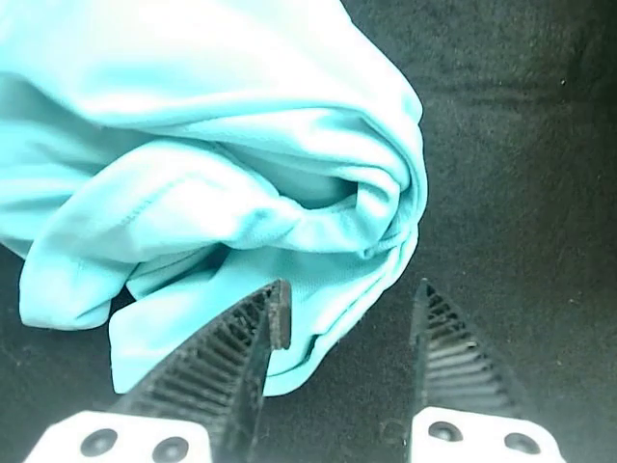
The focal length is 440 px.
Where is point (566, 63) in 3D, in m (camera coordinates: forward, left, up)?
(0.185, -0.111, 0.068)

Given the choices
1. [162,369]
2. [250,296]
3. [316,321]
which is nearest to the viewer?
[162,369]

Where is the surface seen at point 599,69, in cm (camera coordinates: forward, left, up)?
(18.5, -12.5, 6.5)

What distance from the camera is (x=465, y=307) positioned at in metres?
0.182

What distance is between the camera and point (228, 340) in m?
0.103

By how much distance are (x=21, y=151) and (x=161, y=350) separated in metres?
0.085

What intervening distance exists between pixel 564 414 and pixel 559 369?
0.019 metres

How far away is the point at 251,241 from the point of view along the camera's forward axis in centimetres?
14.0

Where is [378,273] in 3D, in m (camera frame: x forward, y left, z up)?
(0.155, -0.026, -0.017)

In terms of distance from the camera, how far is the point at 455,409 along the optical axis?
84mm

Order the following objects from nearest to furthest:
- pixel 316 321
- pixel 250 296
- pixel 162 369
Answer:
pixel 162 369 < pixel 250 296 < pixel 316 321

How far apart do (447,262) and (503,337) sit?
38 millimetres

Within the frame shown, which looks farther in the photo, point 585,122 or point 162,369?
point 585,122

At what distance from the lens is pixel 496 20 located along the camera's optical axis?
0.185 m

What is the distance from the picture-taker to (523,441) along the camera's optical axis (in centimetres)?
7.5

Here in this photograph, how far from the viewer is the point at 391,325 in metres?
0.182

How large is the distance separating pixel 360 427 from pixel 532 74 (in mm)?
164

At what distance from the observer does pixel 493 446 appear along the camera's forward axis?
73 mm

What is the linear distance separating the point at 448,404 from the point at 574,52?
0.170 meters

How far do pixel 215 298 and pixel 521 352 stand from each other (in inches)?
4.99

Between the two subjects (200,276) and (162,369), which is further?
(200,276)

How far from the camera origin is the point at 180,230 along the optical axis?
13.3 centimetres

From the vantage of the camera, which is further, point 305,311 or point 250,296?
point 305,311
